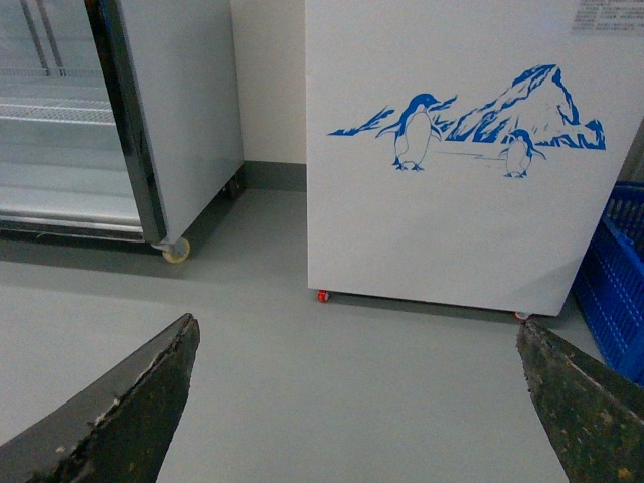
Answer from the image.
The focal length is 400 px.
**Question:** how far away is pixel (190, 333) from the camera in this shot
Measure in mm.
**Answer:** approximately 95 mm

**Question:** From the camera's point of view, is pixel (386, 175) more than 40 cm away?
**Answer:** yes

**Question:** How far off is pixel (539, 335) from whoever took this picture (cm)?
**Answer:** approximately 9.2 cm

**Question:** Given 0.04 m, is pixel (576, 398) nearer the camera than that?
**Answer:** no

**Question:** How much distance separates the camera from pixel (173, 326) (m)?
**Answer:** approximately 0.091 m

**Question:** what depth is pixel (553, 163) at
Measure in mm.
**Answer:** approximately 621 mm

